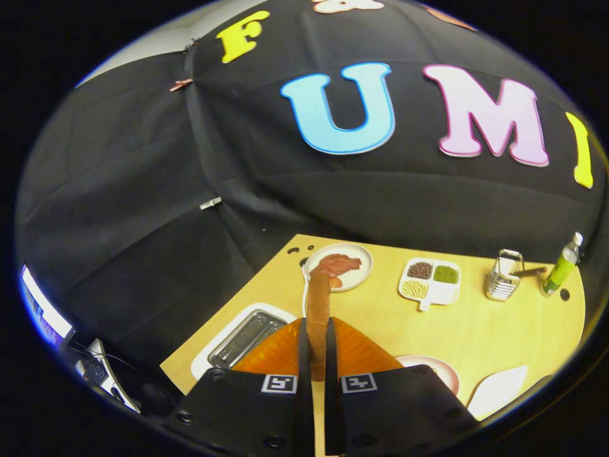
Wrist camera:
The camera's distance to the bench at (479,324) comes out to 29.1 cm.
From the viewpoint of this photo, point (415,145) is 46.9 cm away.
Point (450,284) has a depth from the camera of 41.5 cm.
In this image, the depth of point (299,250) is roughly 78.0 cm.
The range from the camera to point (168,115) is 66.2 cm.
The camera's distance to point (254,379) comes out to 6.3 cm.
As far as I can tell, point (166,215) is 74.4 cm from the camera.
